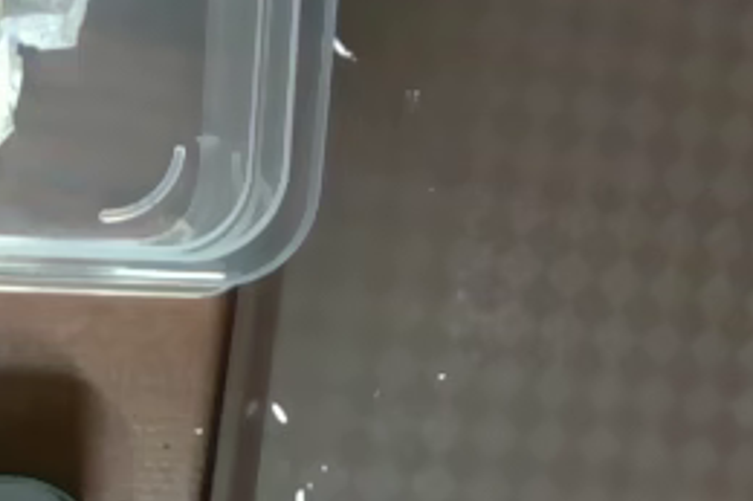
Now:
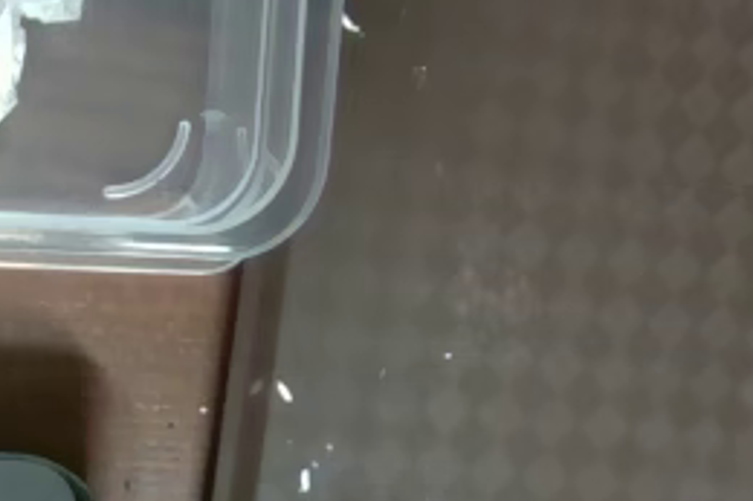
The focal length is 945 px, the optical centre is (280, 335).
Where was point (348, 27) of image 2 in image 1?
[340, 52]
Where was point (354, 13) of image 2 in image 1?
[346, 38]
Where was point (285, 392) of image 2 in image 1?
[280, 413]
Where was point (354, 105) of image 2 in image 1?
[348, 129]
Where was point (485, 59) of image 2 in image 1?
[476, 83]
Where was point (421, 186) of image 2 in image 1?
[414, 209]
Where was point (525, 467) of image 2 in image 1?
[519, 487]
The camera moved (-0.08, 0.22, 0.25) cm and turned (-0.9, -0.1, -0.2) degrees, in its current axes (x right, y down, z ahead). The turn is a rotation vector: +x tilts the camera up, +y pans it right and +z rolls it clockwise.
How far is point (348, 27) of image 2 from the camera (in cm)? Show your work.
Same point in image 1: (340, 52)
Lens distortion: small
Corrected for the turn = (340, 52) rotated by (0.9, 0.1, 0.2) degrees = (343, 36)
Shift in y = 36 - 27 = 9 px, too small to triangulate
Depth ≈ 27.8 cm
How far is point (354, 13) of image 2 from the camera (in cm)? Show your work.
Same point in image 1: (346, 38)
Lens distortion: small
Corrected for the turn = (346, 38) rotated by (0.9, 0.1, 0.2) degrees = (349, 22)
Shift in y = 22 - 13 = 9 px, too small to triangulate
Depth ≈ 27.8 cm
